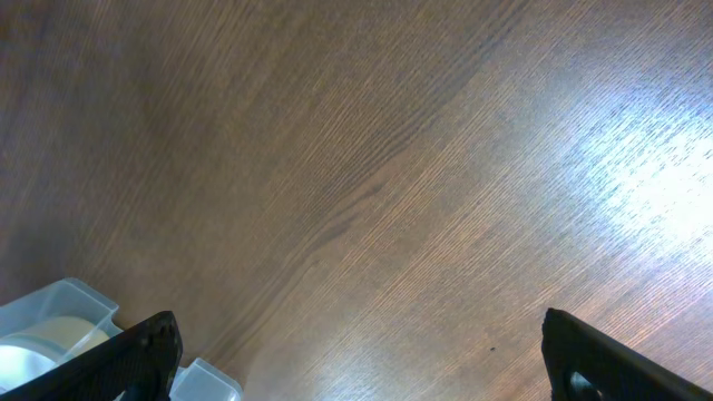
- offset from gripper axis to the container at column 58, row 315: 12.4 inches to the left, then 7.9 inches down
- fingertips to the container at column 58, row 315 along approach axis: 8.7 inches
